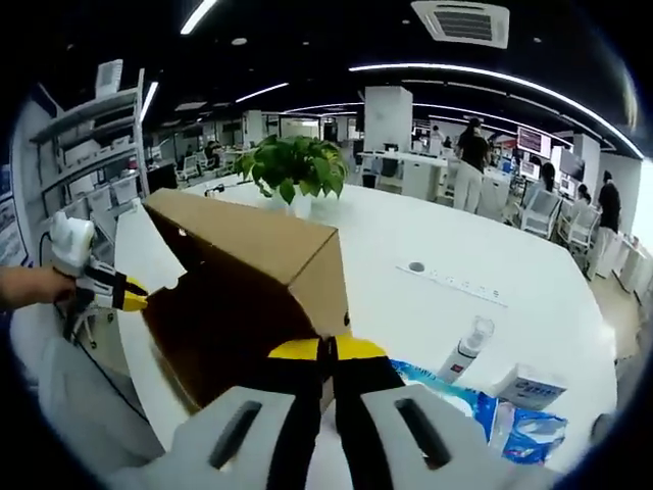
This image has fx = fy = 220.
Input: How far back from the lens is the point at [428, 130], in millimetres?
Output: 5329 millimetres from the camera.
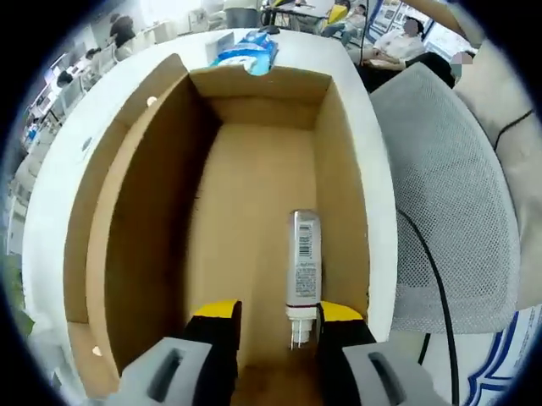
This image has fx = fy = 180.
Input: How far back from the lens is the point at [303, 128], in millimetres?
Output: 209 millimetres from the camera.
